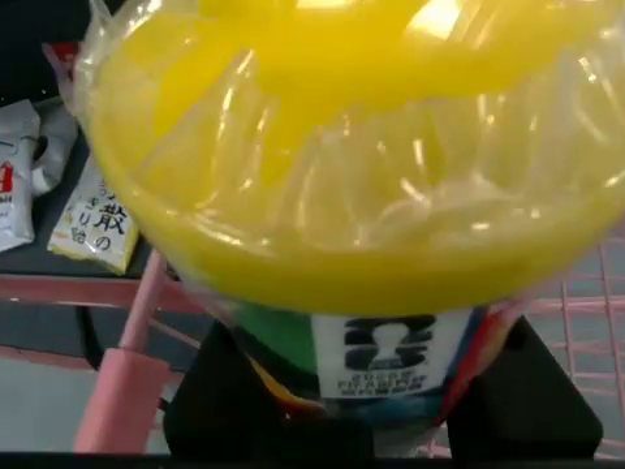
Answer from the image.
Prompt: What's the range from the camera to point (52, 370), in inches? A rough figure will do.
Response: 41

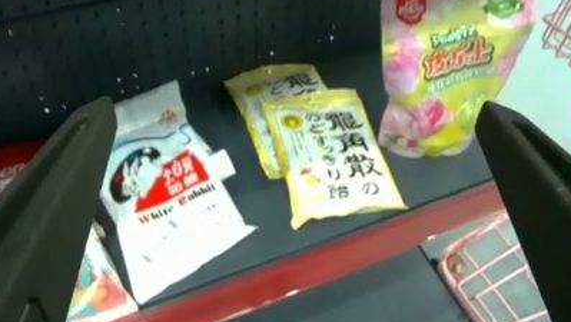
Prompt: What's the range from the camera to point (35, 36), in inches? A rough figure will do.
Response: 20

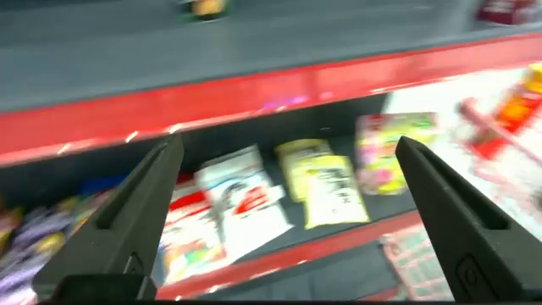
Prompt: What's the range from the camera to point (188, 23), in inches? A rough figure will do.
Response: 15

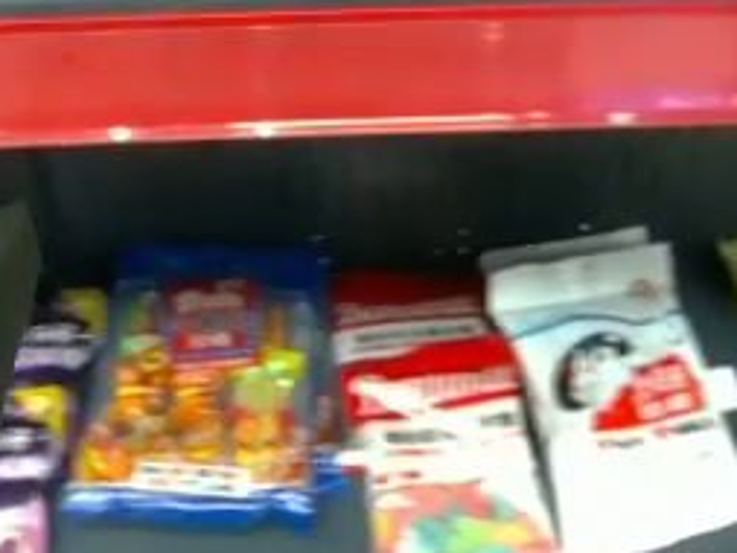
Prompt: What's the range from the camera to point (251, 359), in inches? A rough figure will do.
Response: 26

